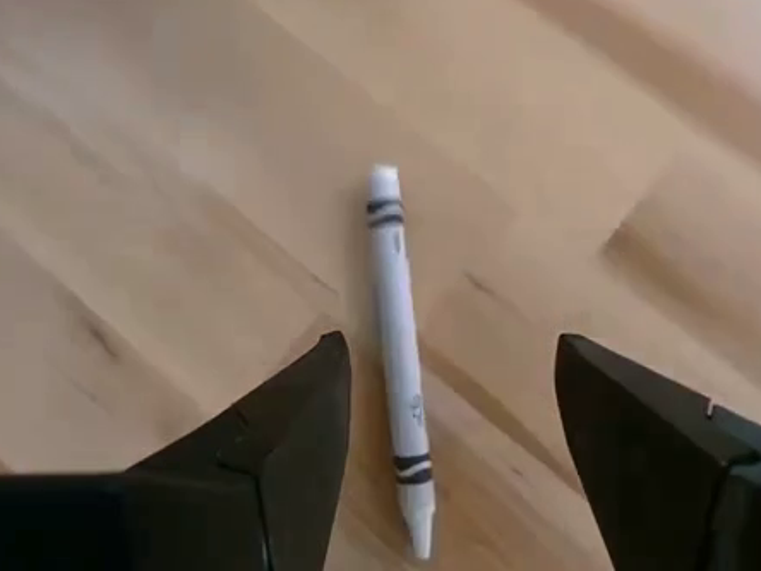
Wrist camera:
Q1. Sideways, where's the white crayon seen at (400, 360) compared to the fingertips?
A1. 1.3 centimetres to the left

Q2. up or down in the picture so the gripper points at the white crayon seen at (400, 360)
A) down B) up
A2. A

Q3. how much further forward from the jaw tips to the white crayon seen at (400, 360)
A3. 2.3 centimetres

